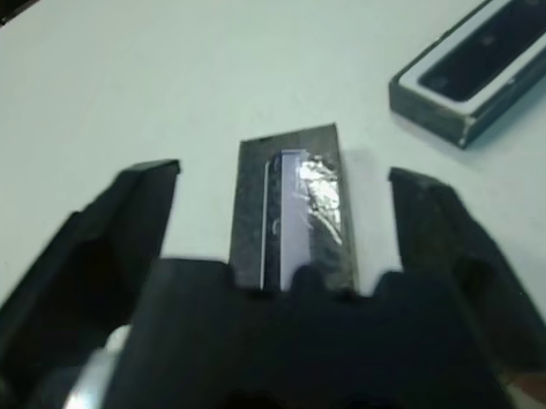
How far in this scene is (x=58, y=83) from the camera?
1.131 feet

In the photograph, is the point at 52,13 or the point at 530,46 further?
the point at 52,13

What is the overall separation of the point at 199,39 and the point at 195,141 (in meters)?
0.121

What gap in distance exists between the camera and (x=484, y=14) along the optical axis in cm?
18.0

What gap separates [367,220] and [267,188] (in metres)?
0.052

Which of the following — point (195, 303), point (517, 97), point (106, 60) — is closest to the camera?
point (195, 303)

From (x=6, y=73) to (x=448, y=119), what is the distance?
1.566ft

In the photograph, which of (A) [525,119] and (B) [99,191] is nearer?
(A) [525,119]

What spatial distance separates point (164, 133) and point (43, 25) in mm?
337

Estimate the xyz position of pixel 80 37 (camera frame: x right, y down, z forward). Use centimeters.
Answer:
(-21.6, -18.8, 38.3)

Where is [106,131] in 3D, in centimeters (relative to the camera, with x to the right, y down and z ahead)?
(-13.3, -5.8, 27.6)

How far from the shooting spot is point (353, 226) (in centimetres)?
16.8

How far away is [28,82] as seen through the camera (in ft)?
1.208

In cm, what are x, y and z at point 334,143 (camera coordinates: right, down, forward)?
(3.0, -3.0, 16.8)

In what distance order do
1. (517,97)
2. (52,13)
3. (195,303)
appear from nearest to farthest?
(195,303), (517,97), (52,13)

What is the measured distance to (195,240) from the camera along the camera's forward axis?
19.4cm

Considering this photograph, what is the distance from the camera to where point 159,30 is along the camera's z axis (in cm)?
33.1

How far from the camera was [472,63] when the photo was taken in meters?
0.167

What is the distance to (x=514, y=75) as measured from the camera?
0.514 ft

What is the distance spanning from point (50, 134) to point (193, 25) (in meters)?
0.161

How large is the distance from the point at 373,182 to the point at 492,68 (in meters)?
0.078

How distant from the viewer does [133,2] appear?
1.262 feet

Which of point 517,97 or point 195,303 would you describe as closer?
point 195,303
